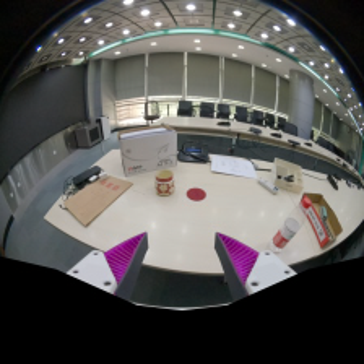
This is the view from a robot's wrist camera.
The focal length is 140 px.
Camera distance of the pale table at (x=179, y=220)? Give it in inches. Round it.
I'd estimate 21in.
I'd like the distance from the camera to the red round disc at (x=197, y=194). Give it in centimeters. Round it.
About 66cm from the camera.
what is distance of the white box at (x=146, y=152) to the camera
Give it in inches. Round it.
29in or so.
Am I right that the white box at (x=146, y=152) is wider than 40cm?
No.
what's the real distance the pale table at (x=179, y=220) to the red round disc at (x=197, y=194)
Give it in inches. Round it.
Around 7in, point to point.
